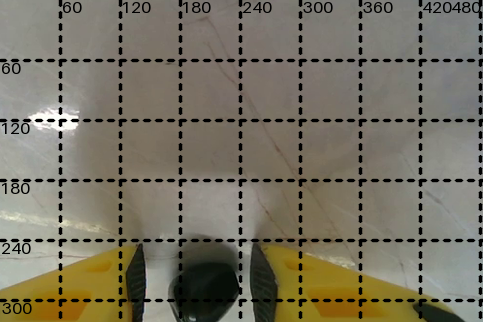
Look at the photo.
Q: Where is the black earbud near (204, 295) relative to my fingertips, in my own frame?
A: 0.1 cm to the right, 0.2 cm down, 0.7 cm back
